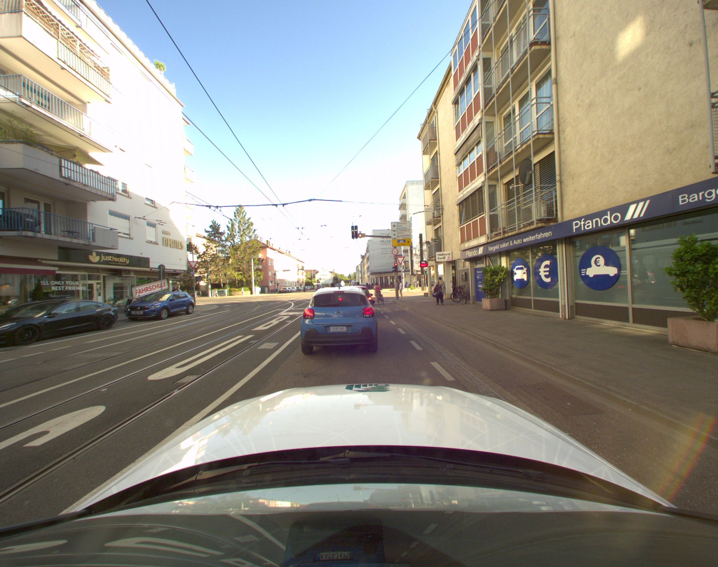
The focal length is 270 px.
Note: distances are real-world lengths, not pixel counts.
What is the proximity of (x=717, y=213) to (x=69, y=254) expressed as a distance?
23.8 meters

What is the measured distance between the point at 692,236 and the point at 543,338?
9.73 ft

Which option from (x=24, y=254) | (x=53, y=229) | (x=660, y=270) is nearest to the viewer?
(x=660, y=270)

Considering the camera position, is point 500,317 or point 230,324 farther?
point 230,324

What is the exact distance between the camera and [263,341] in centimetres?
740

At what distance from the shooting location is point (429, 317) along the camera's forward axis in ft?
36.9

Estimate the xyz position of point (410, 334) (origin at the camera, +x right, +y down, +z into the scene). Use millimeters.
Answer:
(1393, 1562, 8019)

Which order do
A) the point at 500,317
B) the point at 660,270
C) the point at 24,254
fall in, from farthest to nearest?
the point at 24,254 > the point at 500,317 > the point at 660,270

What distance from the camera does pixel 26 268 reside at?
11.6 metres

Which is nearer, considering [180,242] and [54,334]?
[54,334]

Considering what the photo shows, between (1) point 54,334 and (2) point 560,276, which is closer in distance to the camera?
(2) point 560,276

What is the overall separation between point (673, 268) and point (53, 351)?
1416cm

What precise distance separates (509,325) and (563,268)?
253 cm

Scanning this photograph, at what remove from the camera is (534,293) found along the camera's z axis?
32.4ft

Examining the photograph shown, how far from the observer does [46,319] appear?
979 centimetres

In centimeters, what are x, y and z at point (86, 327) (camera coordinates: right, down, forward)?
(-1147, 185, 1110)

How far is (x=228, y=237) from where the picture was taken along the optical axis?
56804 mm

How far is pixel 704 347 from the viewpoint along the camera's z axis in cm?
438

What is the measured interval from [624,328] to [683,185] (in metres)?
3.23

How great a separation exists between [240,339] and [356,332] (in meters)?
4.08

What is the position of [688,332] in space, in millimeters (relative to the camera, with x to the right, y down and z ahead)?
(5535, 859, 4578)

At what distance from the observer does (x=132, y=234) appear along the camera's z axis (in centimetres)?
1840

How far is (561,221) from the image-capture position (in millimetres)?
7701
